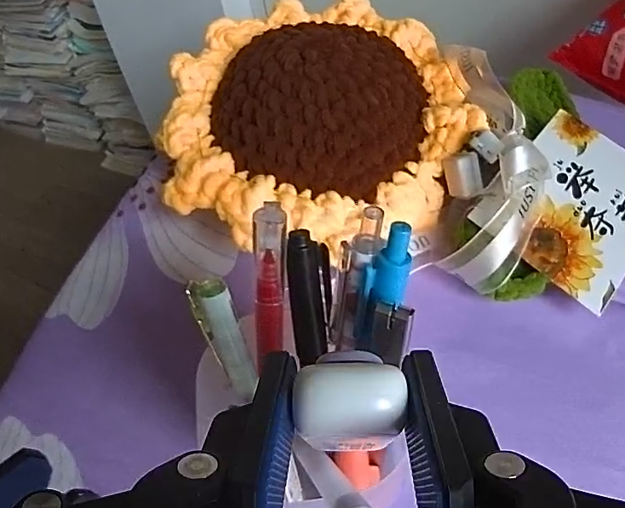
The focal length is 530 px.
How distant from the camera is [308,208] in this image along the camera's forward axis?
27.2 cm

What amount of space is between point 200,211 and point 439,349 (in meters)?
0.176

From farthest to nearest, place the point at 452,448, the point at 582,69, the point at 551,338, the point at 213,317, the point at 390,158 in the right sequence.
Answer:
the point at 582,69 → the point at 390,158 → the point at 551,338 → the point at 213,317 → the point at 452,448

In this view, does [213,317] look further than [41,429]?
No

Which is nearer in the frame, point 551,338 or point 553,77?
point 551,338

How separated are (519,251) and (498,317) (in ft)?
0.135

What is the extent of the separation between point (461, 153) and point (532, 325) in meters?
0.104

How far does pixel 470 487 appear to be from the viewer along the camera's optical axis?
0.242ft

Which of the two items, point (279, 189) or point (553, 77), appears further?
point (553, 77)

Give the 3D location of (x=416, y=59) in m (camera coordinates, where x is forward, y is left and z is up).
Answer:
(0.327, -0.068, 0.129)

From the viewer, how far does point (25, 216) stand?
1.111 metres

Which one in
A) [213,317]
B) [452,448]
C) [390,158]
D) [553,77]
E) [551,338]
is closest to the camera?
[452,448]

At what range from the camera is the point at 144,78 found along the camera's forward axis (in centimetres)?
77.2

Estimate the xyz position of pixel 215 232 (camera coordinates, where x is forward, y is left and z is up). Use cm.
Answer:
(33.0, 6.2, 1.4)

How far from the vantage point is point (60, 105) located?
1.091 metres

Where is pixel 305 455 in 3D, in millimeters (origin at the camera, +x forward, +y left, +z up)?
(129, 2, -52)

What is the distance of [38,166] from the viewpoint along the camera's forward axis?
3.931 ft

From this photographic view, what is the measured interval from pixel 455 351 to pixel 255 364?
12.7 cm

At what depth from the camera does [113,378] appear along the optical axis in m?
0.281

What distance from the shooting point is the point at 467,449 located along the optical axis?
3.32 inches

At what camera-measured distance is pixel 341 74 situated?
0.276 meters

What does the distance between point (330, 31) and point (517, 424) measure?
0.244m
